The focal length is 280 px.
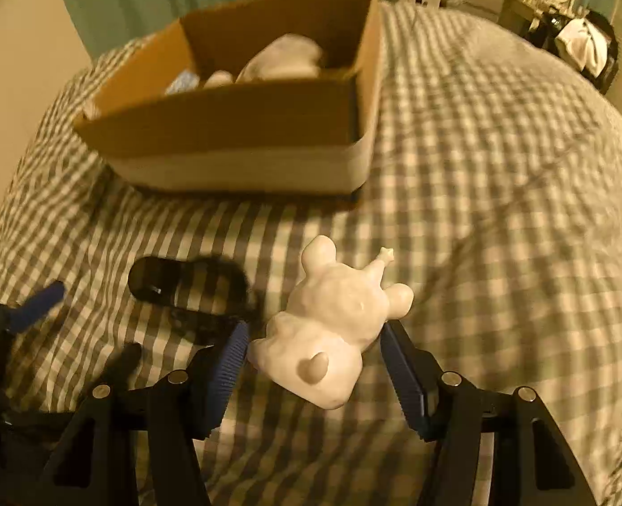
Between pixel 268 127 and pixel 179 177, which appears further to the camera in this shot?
pixel 179 177

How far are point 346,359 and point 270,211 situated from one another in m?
0.126

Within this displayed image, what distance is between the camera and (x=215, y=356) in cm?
8.8

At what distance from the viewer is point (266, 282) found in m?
0.174

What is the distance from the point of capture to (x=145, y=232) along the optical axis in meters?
0.216

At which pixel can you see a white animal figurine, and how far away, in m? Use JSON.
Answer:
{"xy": [333, 323], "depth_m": 0.113}

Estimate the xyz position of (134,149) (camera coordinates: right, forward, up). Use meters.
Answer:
(-0.134, 0.164, 0.078)

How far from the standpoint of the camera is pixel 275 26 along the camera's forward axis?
0.726 feet

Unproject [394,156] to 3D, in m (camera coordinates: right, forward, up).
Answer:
(0.065, 0.198, 0.075)

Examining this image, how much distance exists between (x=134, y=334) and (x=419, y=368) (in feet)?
0.664

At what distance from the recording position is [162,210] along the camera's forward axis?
224 millimetres

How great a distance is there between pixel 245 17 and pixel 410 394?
13.95 inches

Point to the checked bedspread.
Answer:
(494, 175)

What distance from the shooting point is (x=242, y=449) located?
0.442 ft

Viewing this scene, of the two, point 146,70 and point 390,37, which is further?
point 390,37

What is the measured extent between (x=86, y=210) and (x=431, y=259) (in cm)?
33.7

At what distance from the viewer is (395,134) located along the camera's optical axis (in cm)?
20.6

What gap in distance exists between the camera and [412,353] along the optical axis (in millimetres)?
93

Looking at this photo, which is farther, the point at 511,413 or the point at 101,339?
the point at 101,339
